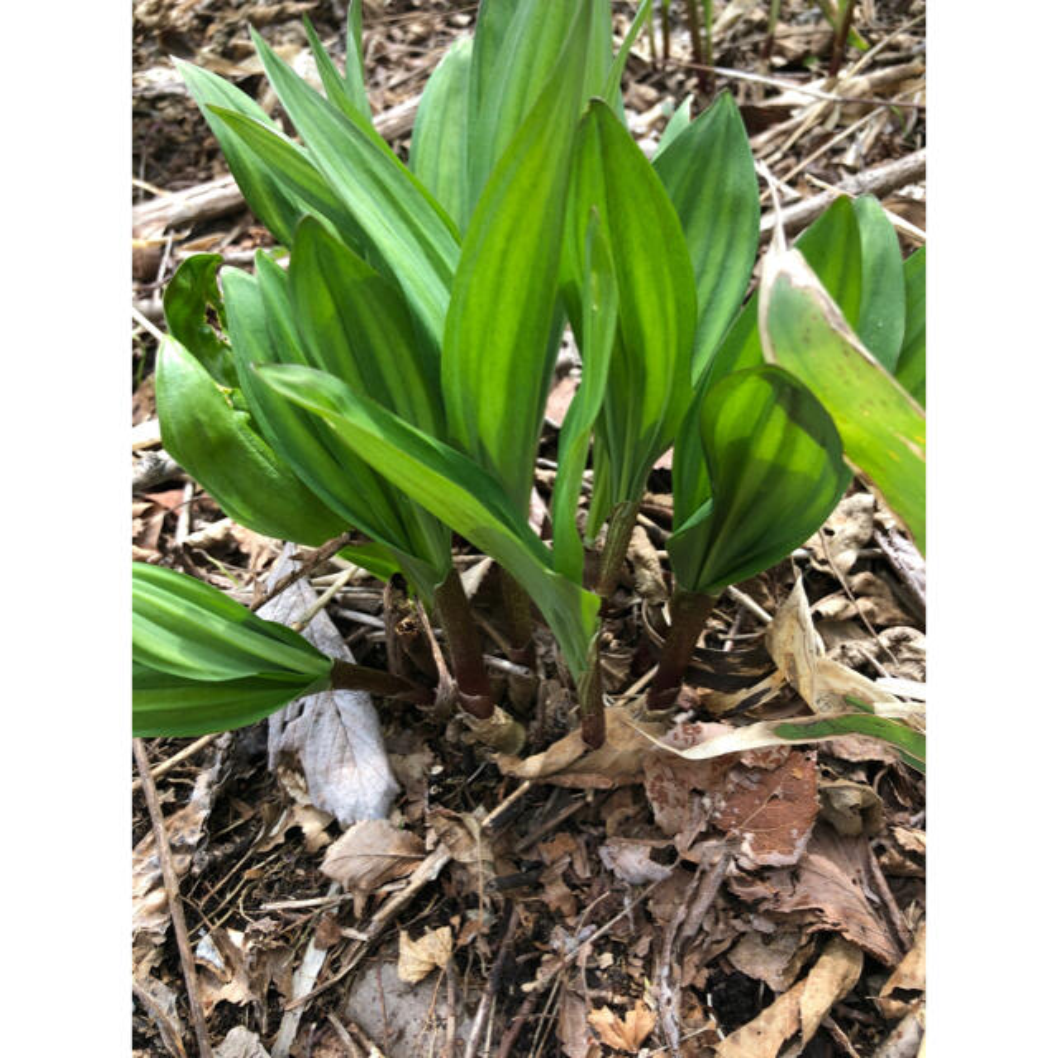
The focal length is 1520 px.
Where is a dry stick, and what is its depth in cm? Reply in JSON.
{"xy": [172, 895], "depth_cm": 62.1}
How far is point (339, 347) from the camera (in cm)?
52.9
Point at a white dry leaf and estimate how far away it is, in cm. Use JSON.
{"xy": [329, 723], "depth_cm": 66.9}
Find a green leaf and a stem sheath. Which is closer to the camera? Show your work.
Green leaf: pixel (640, 298), depth ≈ 50.8 cm
Stem sheath: pixel (678, 645), depth ≈ 61.3 cm
Depths: 50.8 < 61.3
Answer: green leaf
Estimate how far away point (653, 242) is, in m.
0.496
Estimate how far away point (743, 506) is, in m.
0.542
